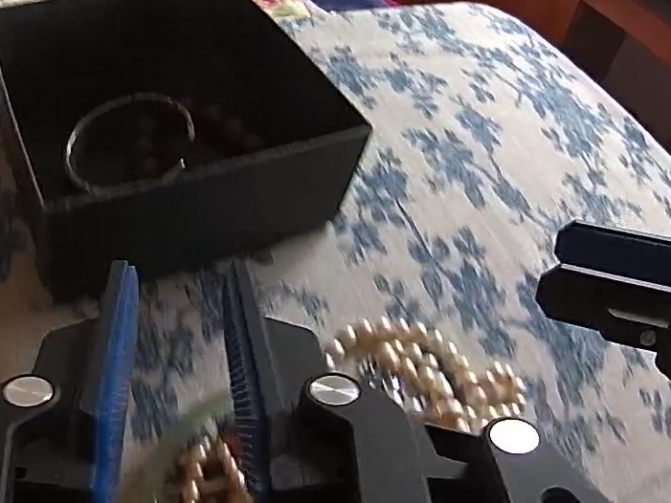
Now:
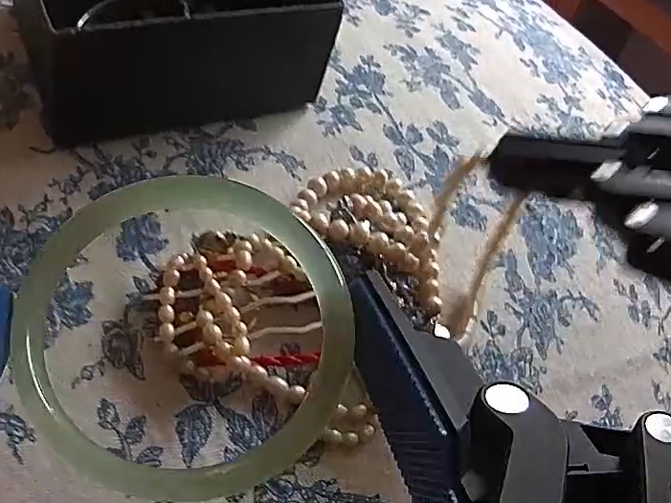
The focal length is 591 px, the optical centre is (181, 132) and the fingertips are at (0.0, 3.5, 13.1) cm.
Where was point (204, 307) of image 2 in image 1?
[229, 501]
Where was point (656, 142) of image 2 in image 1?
out of view
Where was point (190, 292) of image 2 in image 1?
[214, 483]
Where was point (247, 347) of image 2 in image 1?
out of view
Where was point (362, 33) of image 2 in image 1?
[378, 119]
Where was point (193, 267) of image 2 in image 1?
[216, 458]
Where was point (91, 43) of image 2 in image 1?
[88, 215]
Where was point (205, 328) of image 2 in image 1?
out of view
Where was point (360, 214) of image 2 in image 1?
[394, 372]
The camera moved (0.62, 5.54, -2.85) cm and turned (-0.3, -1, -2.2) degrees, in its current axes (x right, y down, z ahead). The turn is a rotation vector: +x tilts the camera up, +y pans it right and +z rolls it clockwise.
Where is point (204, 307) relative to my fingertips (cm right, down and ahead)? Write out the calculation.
Same point in image 1: (229, 501)
Lens distortion: too large to triangulate
Depth ≈ 18.1 cm
Right of the camera = (x − centre x) × depth ÷ focal length = (204 − 181) × 18.1 ÷ 591 = 0.7 cm
Down from the camera = (y − centre y) × depth ÷ focal length = (307 − 132) × 18.1 ÷ 591 = 5.4 cm
From the fingertips = (right, down, depth) − fingertips = (0.7, 5.4, 18.1) − (0.0, 3.5, 13.1) = (0.7, 1.9, 5.0) cm
Would closing now pinch that exact spot? no
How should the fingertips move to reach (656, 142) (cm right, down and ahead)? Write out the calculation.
Same point in image 1: out of view, so can't triangulate
Depth ≈ 16.7 cm
Right of the camera ≈ 17.7 cm
Down from the camera ≈ 0.4 cm
From the fingertips = (right, down, depth) − fingertips = (17.7, 0.4, 16.7) − (0.0, 3.5, 13.1) = (17.7, -3.1, 3.6) cm
Would closing now pinch that exact spot? no
